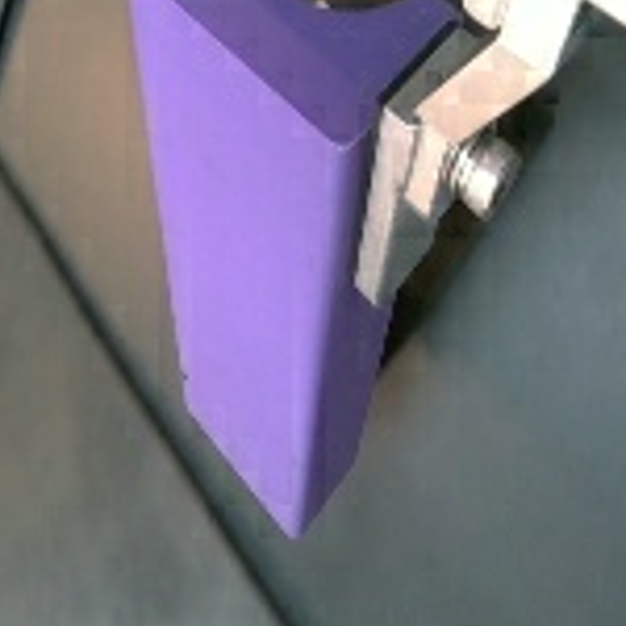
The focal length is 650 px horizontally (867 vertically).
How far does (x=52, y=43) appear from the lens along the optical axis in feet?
1.243

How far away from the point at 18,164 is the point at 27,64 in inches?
1.96

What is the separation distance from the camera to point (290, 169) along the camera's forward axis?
0.396ft

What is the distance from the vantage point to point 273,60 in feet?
0.374

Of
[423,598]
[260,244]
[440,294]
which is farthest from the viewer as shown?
[423,598]

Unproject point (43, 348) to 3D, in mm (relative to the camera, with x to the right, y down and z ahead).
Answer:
(-162, 16, 378)

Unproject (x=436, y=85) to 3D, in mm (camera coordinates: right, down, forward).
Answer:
(20, -28, 109)

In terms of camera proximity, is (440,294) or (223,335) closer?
(223,335)

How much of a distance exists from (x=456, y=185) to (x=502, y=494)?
0.202 m

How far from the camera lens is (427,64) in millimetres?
114

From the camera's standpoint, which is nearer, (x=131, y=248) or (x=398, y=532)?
(x=398, y=532)

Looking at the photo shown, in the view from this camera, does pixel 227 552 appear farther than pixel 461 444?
Yes

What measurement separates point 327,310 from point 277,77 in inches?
1.79

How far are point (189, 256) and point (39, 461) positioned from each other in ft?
0.767

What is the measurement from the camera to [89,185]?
1.245 ft

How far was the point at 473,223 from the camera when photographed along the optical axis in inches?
10.63

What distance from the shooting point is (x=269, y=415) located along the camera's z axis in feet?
0.649

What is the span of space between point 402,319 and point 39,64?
260mm

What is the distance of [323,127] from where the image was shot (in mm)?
109

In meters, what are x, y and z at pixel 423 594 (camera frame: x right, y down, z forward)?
(0.050, 0.098, 0.313)

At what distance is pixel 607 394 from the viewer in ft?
0.862

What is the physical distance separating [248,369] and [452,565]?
0.515 ft

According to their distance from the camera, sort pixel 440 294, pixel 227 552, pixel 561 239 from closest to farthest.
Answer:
pixel 561 239 → pixel 440 294 → pixel 227 552
